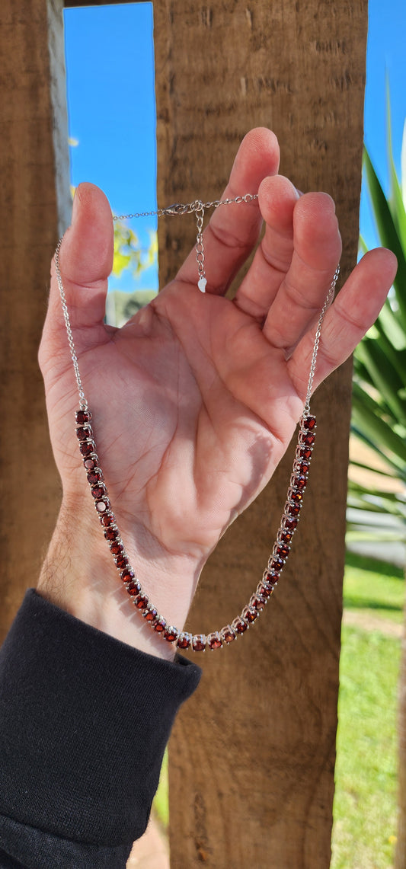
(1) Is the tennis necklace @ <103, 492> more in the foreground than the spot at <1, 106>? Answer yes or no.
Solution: Yes
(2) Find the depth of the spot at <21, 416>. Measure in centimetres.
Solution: 36.5 centimetres
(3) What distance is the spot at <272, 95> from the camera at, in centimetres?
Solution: 30.6 centimetres
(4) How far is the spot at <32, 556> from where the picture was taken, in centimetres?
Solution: 37.5 centimetres
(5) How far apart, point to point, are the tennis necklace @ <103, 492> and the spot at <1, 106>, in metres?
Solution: 0.175 metres
